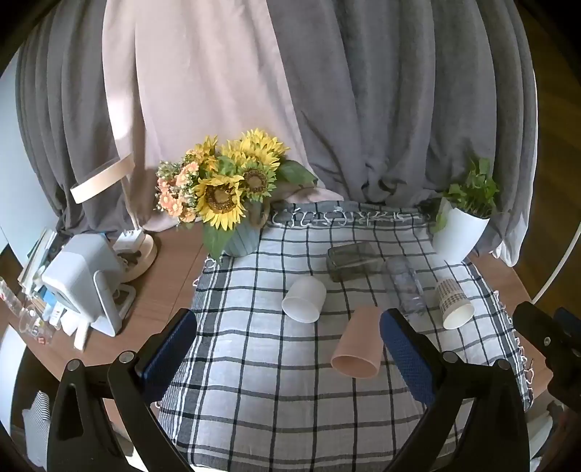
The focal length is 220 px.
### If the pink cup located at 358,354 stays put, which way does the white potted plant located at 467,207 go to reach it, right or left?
left

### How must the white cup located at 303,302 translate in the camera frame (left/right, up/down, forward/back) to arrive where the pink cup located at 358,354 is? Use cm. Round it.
7 centimetres to the right, then 6 centimetres down, then 9 centimetres back

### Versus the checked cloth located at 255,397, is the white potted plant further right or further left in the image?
right

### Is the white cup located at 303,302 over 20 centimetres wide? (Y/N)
N

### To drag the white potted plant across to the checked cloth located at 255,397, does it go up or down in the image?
down

